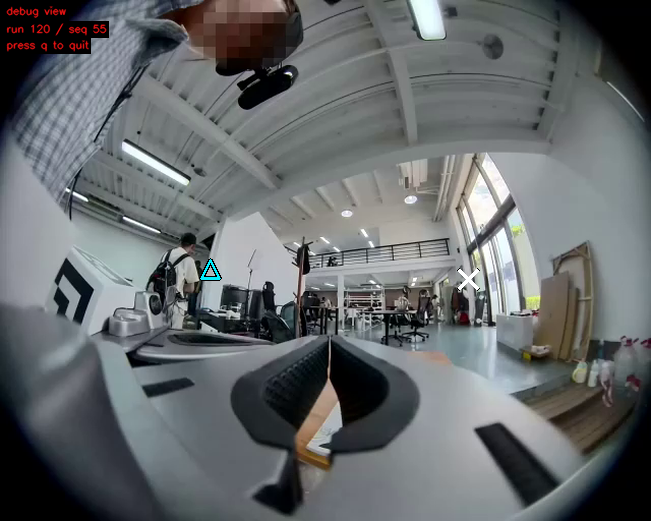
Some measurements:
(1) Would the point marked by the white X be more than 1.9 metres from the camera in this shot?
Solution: yes
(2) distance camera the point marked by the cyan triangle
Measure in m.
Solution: around 2.61 metres
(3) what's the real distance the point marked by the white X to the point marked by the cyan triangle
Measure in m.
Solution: around 6.63 metres
